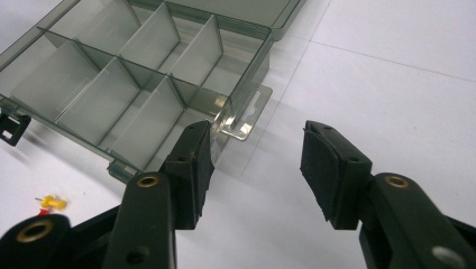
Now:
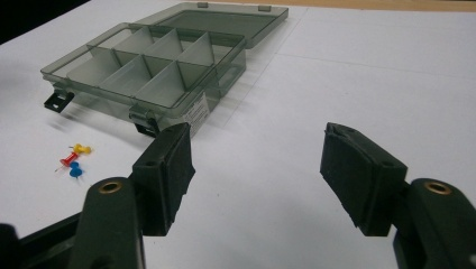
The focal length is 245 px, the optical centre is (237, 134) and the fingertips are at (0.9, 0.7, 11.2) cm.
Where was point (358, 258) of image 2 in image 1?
out of view
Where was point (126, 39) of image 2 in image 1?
[95, 16]
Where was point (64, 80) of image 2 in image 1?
[9, 101]
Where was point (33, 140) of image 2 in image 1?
out of view
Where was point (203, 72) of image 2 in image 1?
[212, 97]
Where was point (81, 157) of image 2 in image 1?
[54, 211]
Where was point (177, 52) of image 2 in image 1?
[172, 45]
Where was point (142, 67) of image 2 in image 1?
[122, 73]
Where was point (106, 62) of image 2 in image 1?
[73, 58]
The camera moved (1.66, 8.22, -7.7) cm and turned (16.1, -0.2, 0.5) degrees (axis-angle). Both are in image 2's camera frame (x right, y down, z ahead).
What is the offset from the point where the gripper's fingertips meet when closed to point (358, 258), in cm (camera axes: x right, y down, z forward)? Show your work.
Same point in image 1: out of view, so can't triangulate
Estimated depth ≈ 14.4 cm
Right of the camera = (x − centre x) × depth ÷ focal length = (358 − 237) × 14.4 ÷ 245 = 7.1 cm
Down from the camera = (y − centre y) × depth ÷ focal length = (258 − 134) × 14.4 ÷ 245 = 7.3 cm
From the fingertips = (right, down, depth) − fingertips = (7.1, 7.3, 14.4) − (0.9, 0.7, 11.2) = (6.2, 6.6, 3.2) cm
Is that point where the fingertips would close? no
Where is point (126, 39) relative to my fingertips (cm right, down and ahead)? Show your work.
Same point in image 1: (95, 16)
Lens distortion: small
Corrected for the turn = (95, 16) rotated by (-16.1, 0.2, -0.5) degrees = (108, 94)
Disparity in y = 94 − 39 = 55 px
Pixels from centre = 94 − 134 = -40 px
Depth = (focal length × move down − pixels from centre × move ahead) ÷ disparity = (245 × 8.22 − (-40) × (-7.7)) ÷ 55 = (2013.9 − 308) ÷ 55 = 1705.9 ÷ 55 = 31.0 cm
Right of the camera ≈ -14.1 cm
Down from the camera ≈ -12.1 cm
From the fingertips = (right, down, depth) − fingertips = (-14.1, -12.1, 31.0) − (0.9, 0.7, 11.2) = (-15.0, -12.8, 19.8) cm
Is that point where the fingertips would close? no
